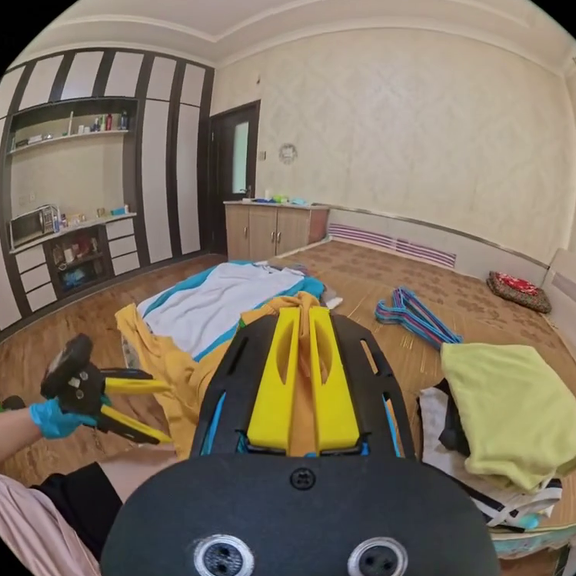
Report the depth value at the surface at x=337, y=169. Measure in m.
2.219 m.

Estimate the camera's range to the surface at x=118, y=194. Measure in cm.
252.6 cm.

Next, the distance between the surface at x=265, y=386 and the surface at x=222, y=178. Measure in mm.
3757 mm.

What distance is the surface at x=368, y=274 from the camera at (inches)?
55.8 in.

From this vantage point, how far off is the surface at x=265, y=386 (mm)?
72 mm.

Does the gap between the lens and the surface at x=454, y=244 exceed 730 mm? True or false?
True.

